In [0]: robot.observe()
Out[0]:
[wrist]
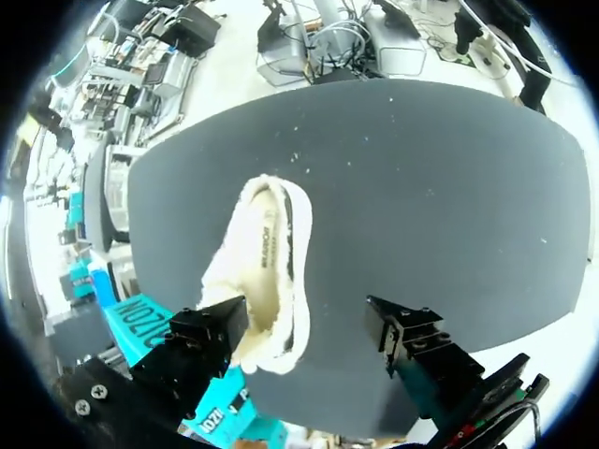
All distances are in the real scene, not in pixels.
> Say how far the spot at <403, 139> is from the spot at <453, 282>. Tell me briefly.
approx 17.8 centimeters
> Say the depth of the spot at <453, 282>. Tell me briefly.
Estimated at 18.1 centimeters.
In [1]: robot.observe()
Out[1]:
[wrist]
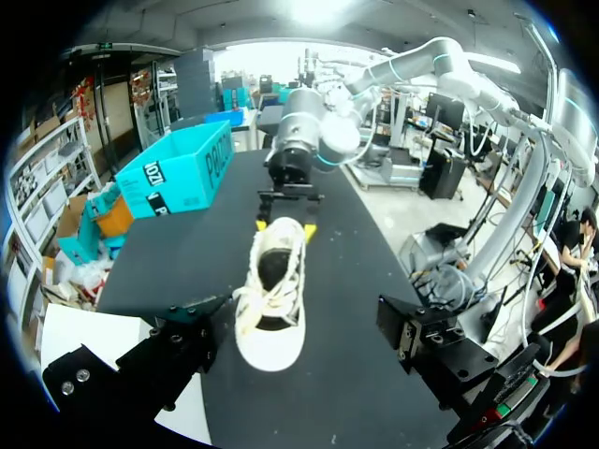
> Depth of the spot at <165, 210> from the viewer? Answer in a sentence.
Its depth is about 44.1 centimeters.
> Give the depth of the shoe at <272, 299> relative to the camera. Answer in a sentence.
It's 22.9 centimeters away.
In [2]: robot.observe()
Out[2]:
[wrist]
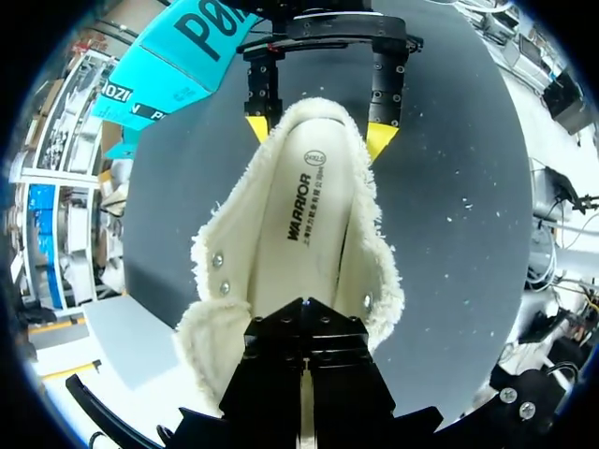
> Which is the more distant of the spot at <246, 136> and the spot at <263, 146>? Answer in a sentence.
The more distant is the spot at <246, 136>.
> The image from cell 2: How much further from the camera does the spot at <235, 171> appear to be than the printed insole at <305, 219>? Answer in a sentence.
That's about 5.0 centimeters.
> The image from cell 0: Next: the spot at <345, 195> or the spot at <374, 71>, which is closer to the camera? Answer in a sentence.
Pretty sure it's the spot at <345, 195>.
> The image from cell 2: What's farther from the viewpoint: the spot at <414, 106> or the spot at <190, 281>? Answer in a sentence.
That would be the spot at <190, 281>.
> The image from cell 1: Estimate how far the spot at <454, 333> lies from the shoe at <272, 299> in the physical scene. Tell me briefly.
About 20.6 centimeters.
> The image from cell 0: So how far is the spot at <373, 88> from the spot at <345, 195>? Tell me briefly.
roughly 14.5 centimeters
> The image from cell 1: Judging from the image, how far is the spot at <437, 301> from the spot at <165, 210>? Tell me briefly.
Just about 135.3 centimeters.
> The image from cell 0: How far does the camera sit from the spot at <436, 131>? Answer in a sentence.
Its depth is about 17.1 centimeters.
